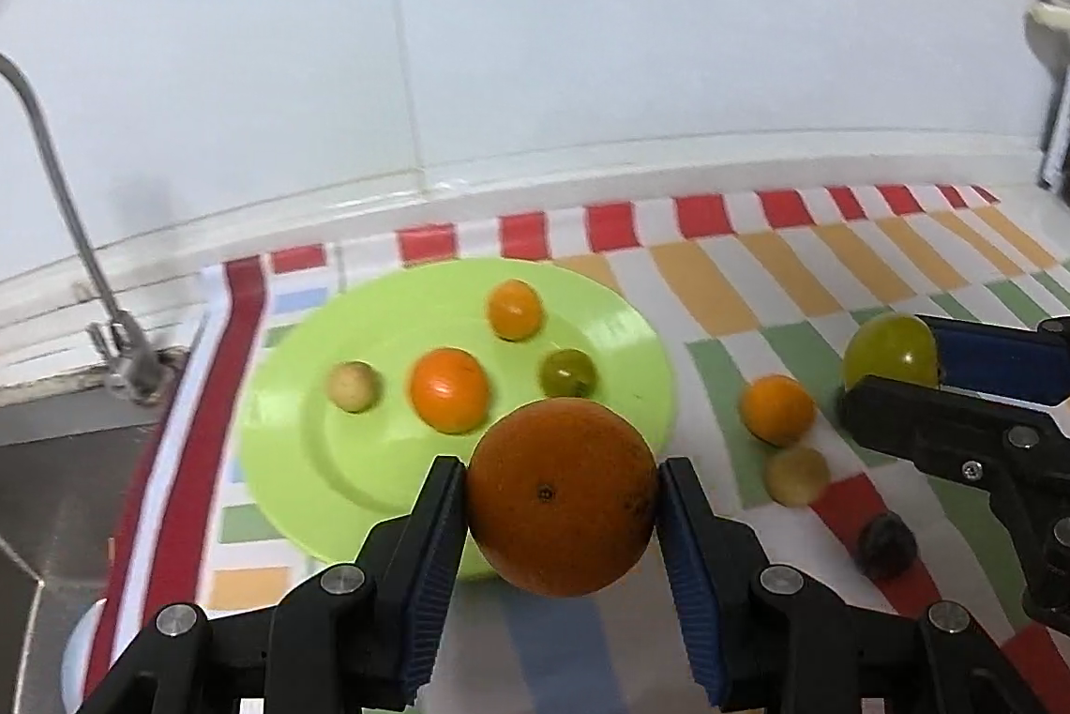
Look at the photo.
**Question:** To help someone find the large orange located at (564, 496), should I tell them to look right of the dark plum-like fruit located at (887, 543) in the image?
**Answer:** no

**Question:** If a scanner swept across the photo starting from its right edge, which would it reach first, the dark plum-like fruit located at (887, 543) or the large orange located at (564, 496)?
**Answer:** the dark plum-like fruit

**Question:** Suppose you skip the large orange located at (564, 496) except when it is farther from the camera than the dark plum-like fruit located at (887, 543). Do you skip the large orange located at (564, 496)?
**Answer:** yes

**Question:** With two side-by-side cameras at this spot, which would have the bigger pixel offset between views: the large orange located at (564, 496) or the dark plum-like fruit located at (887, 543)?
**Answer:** the large orange

